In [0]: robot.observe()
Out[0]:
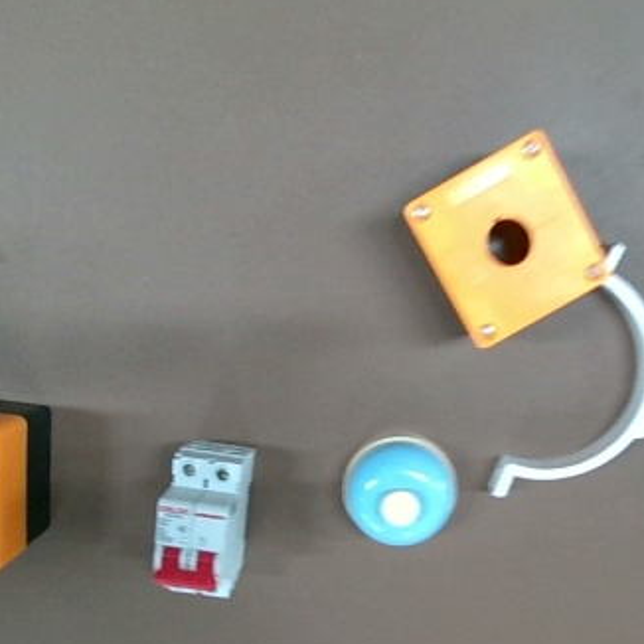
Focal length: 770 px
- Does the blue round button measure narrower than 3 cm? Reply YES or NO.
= NO
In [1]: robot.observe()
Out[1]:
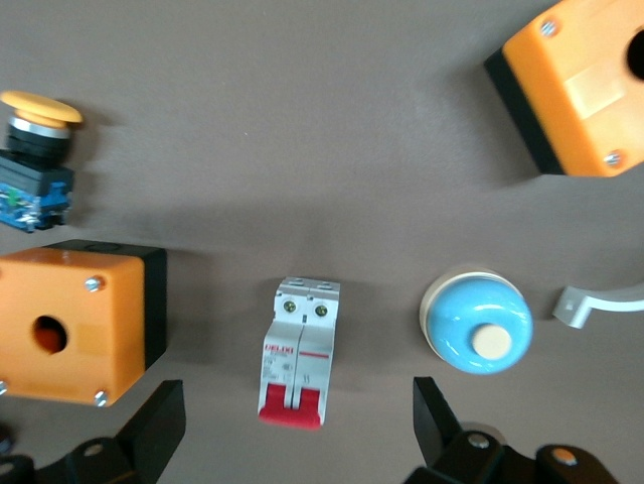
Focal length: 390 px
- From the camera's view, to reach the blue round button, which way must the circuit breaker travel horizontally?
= right
